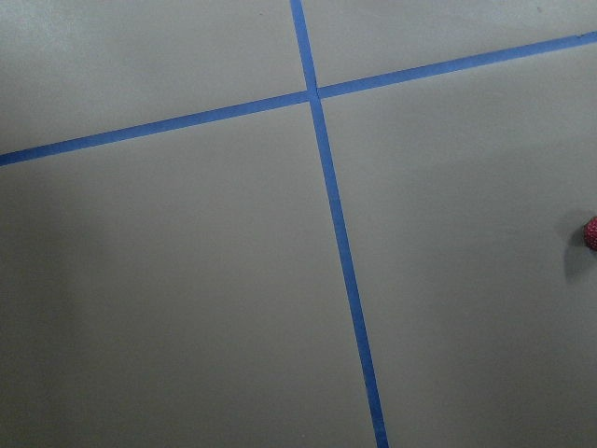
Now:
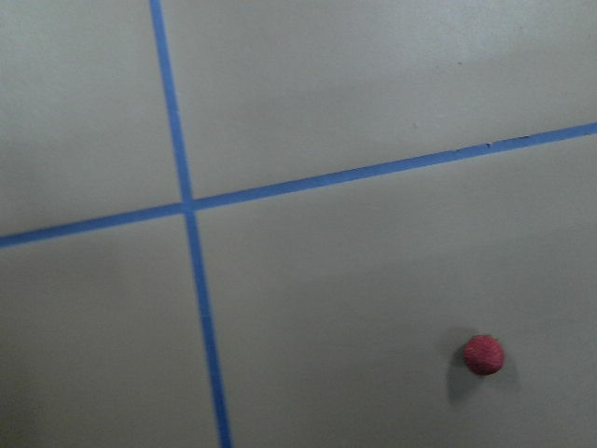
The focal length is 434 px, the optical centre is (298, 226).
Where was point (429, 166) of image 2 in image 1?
[553, 51]
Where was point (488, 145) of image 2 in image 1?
out of view
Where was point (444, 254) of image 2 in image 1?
[565, 139]
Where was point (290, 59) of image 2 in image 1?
out of view
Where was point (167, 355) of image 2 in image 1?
[299, 234]
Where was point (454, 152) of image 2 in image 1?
[579, 36]
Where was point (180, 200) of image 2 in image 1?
[305, 88]
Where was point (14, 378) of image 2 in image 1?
[161, 255]
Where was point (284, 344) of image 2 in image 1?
[408, 225]
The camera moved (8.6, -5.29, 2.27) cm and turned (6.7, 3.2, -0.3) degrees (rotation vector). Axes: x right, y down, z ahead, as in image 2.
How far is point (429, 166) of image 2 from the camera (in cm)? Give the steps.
Same point in image 1: (553, 51)
Lens distortion: small
With the camera's turn undone = (553, 51) rotated by (-6.7, -3.2, 0.3) degrees = (513, 113)
Disparity in x = 513 − 429 = 84 px
Pixels from centre = 513 − 298 = 215 px
Depth = (focal length × move right − pixels from centre × move ahead) / disparity = (434 × 8.6 − 215 × 2.27) / 84 = (3732.4 − 488.05) / 84 = 3244.35 / 84 = 38.6 cm
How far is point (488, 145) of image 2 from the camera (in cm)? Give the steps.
Same point in image 1: out of view, so can't triangulate
Depth by eye ≈ 38.4 cm
